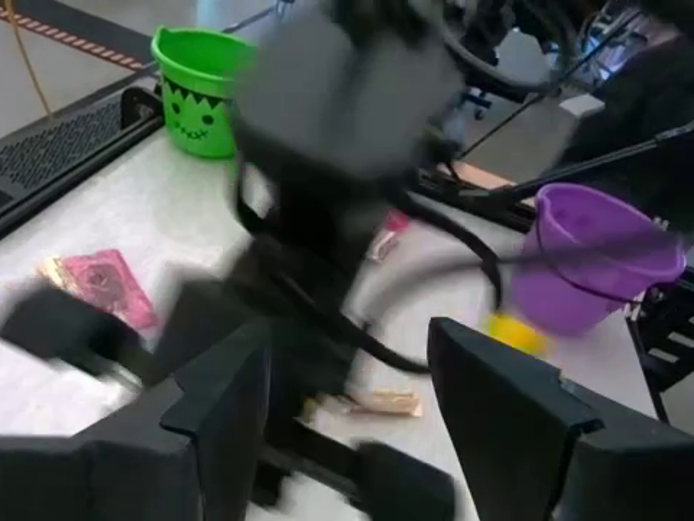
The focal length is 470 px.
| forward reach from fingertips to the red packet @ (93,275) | 33 centimetres |
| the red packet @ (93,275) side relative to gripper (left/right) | Left |
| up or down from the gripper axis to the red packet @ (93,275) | Down |
